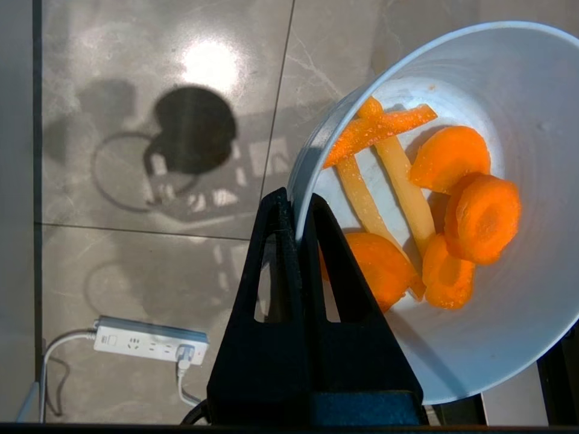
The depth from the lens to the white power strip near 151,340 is twenty-eight inches.
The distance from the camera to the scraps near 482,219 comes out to six inches.
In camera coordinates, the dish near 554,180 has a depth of six inches.
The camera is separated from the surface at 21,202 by nineteen inches.
